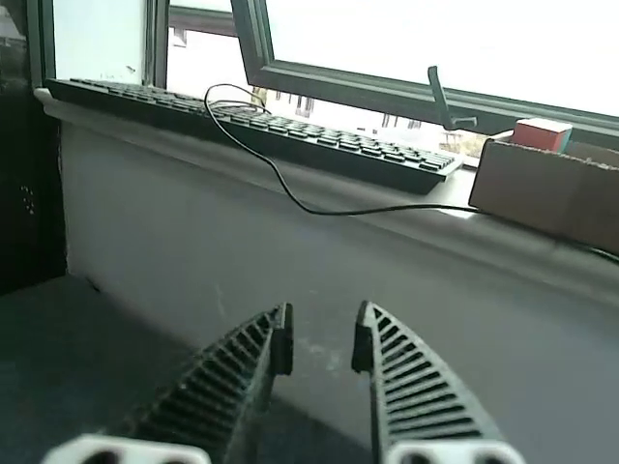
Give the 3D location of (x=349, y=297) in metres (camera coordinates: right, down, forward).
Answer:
(0.027, 0.060, 0.405)

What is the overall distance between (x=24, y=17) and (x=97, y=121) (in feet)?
0.528

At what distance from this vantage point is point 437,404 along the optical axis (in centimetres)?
8.8

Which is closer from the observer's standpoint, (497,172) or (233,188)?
(497,172)

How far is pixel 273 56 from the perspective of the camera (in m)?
0.796

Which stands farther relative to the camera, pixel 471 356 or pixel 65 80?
pixel 65 80

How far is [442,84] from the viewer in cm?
65.7

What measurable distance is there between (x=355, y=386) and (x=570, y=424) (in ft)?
0.608

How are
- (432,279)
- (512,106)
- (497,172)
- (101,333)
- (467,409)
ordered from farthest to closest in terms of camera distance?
(512,106)
(101,333)
(432,279)
(497,172)
(467,409)

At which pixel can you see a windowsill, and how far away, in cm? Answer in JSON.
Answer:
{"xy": [503, 246], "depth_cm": 29.3}

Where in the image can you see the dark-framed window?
(387, 40)

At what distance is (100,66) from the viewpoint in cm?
59.2

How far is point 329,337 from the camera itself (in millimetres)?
433

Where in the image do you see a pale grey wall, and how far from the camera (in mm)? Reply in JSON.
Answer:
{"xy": [194, 233], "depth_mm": 492}

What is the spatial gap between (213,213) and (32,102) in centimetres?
28.4

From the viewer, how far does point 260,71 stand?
79.3 cm

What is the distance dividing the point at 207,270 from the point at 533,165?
355mm

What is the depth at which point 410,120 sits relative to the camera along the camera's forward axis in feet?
2.247

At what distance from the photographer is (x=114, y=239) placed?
0.574 m

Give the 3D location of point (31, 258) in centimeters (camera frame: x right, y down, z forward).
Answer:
(-40.1, 3.6, 60.6)

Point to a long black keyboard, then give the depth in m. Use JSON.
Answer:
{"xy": [252, 127], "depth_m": 0.373}

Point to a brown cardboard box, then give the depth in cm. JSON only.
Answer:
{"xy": [551, 185], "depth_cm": 27.3}
